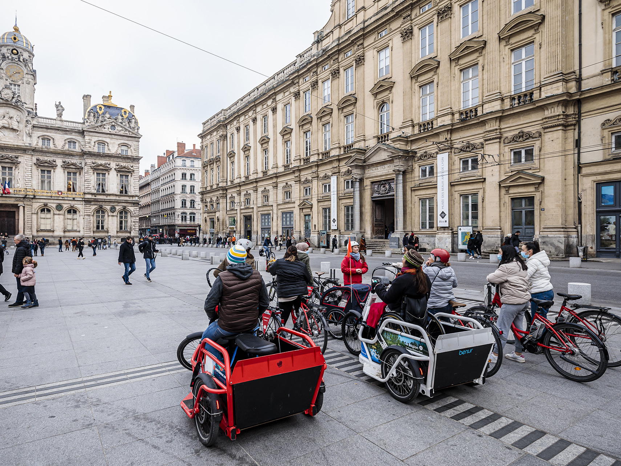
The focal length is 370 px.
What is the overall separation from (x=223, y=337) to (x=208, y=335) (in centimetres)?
23

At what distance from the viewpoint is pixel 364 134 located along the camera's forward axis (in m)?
35.0

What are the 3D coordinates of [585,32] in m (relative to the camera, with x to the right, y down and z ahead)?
(15.56, -11.31, 20.55)

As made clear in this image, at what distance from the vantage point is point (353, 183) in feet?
117

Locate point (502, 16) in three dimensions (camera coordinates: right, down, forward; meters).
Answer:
(12.63, -14.23, 24.13)

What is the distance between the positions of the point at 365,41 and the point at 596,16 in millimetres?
19482

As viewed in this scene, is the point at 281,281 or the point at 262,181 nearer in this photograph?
the point at 281,281

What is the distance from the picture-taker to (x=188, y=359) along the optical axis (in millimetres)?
5657

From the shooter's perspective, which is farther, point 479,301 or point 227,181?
point 227,181

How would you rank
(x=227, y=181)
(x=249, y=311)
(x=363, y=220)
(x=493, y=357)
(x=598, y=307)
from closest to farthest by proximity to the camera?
(x=249, y=311) < (x=493, y=357) < (x=598, y=307) < (x=363, y=220) < (x=227, y=181)

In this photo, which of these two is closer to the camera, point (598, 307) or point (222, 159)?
point (598, 307)

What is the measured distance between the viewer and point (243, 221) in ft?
185

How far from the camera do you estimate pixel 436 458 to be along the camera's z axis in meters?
3.43

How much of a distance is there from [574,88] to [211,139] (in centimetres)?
5521

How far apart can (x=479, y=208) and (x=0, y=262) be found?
82.8 ft

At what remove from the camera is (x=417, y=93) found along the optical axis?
3030cm

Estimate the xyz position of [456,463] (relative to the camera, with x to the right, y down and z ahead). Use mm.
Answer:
(1324, 2085, 3347)

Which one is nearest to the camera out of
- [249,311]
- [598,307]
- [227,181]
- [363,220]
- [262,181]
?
[249,311]

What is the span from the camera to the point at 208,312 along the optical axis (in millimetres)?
4242

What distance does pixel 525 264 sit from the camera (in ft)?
19.6

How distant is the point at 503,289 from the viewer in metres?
5.74

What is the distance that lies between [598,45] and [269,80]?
1548 inches

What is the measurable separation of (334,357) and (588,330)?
3702 mm
